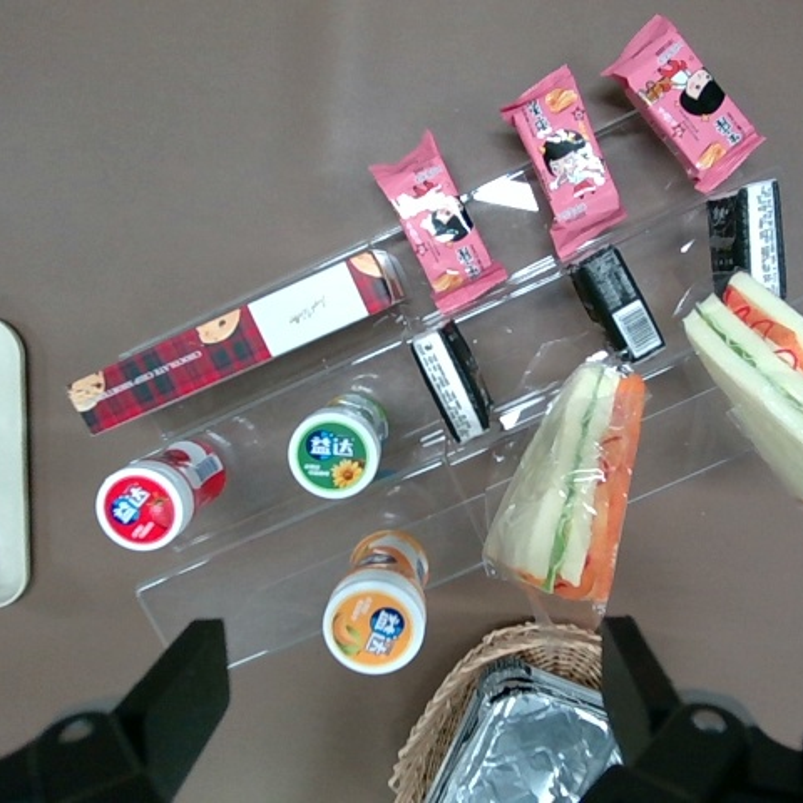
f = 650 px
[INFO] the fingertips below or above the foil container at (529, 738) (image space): above
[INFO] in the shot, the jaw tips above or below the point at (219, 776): above
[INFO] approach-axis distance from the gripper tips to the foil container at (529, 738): 35cm
